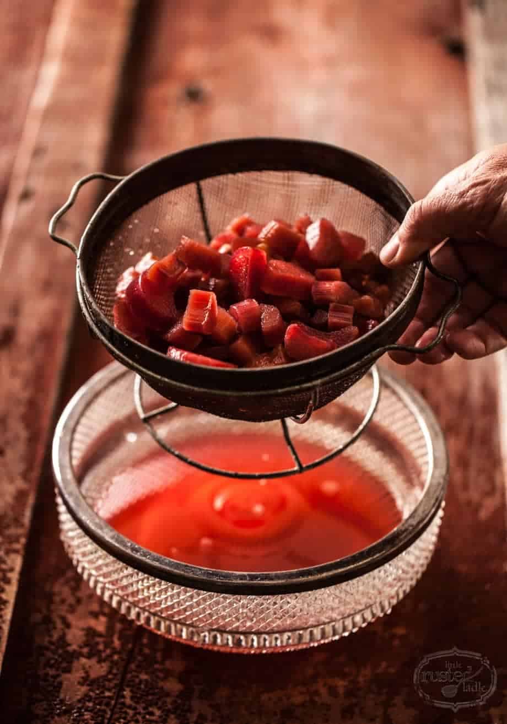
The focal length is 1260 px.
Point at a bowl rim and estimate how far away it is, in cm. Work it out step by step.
Location: (249, 579)
Edge pixels: (64, 501), (431, 518)
Size in the image = √((431 - 64)² + (518 - 501)²) = 367 px
Actual size ≈ 19.8 cm
Distance from the camera = focal length · actual size / size in the image = 1260 · 19.8 / 367 = 68.0 cm
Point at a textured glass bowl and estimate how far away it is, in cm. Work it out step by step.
Location: (247, 594)
Edge pixels: (59, 513), (438, 528)
Size in the image = √((438 - 59)² + (528 - 513)²) = 379 px
Actual size ≈ 21.0 cm
Distance from the camera = focal length · actual size / size in the image = 1260 · 21.0 / 379 = 69.8 cm
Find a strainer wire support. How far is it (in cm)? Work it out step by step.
Location: (286, 435)
Edge pixels: (151, 436), (357, 436)
Size in the image = 357 - 151 = 206 px
Actual size ≈ 11.7 cm
Distance from the camera = focal length · actual size / size in the image = 1260 · 11.7 / 206 = 71.6 cm
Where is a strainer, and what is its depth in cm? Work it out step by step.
Location: (203, 216)
Edge pixels: (52, 237), (455, 280)
Size in the image = √((455 - 52)² + (280 - 237)²) = 405 px
Actual size ≈ 23.3 cm
Distance from the camera = focal length · actual size / size in the image = 1260 · 23.3 / 405 = 72.5 cm
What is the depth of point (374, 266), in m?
0.725
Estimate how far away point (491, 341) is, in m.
0.737
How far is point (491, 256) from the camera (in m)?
0.743
